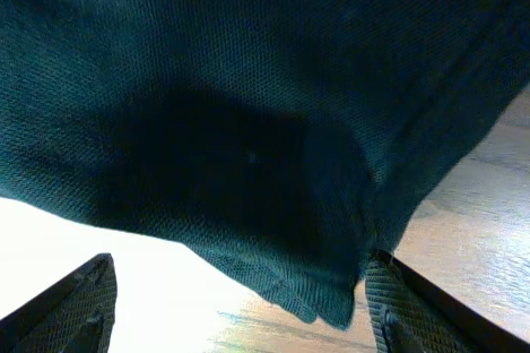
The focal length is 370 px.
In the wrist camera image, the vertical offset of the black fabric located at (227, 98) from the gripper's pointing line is 0.044 metres up.
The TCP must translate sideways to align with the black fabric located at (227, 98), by 0.003 metres to the left.
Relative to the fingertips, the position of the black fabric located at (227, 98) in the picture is higher.
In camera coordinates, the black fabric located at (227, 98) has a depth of 0.093 metres.
